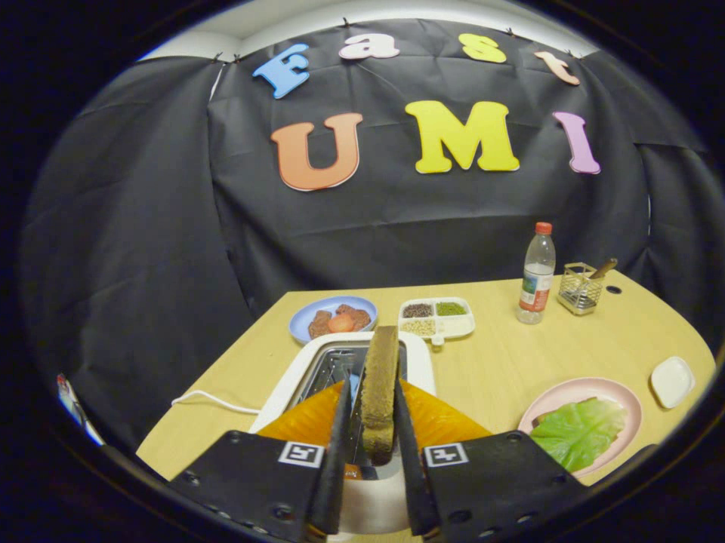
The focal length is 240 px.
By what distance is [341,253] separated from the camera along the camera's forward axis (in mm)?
837

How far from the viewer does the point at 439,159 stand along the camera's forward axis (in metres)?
0.688

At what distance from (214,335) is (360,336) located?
0.782 m

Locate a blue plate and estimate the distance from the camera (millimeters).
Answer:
(331,305), 659 millimeters

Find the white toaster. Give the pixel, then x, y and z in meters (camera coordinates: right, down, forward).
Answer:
(310,363), at (-0.052, 0.102, 0.216)

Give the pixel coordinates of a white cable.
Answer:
[230, 406]

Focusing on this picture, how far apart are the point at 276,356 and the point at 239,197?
660 mm

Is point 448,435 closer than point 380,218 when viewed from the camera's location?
Yes

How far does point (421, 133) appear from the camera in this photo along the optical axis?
664 millimetres

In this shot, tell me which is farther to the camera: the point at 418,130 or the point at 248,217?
the point at 248,217

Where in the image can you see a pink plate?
[575, 392]

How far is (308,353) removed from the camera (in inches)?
9.21

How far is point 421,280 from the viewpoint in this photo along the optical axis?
32.92 inches

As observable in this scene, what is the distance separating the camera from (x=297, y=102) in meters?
0.662

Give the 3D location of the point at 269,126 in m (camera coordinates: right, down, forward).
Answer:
(-0.368, -0.628, 0.707)

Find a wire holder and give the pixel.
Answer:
[579,287]

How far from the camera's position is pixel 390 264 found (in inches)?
32.72

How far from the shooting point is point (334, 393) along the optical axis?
0.118 m

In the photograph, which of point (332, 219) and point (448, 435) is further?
point (332, 219)

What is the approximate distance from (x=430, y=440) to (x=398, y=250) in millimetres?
764

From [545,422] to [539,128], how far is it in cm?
101.0

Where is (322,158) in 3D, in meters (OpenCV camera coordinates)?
(-0.145, -0.439, 0.737)

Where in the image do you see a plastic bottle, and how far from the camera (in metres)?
[537,276], 0.384 metres
